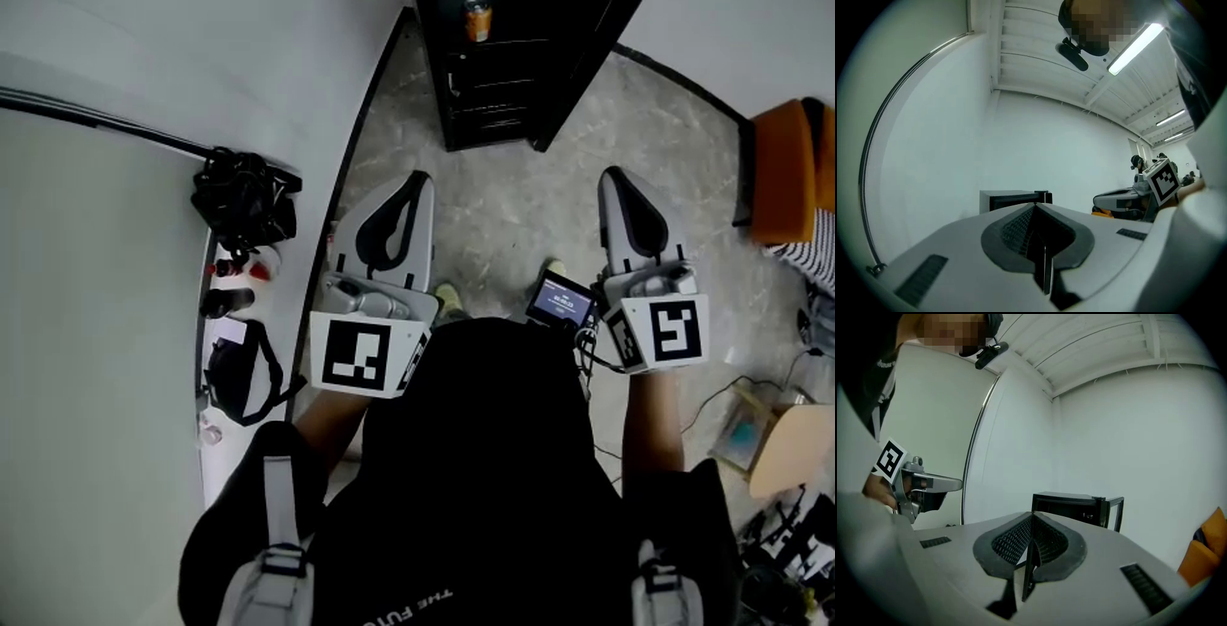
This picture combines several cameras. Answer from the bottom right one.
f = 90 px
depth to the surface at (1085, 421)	111 cm
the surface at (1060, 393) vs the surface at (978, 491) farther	the surface at (1060, 393)
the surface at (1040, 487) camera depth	115 cm
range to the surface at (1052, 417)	146 cm
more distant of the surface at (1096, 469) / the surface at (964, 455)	the surface at (1096, 469)
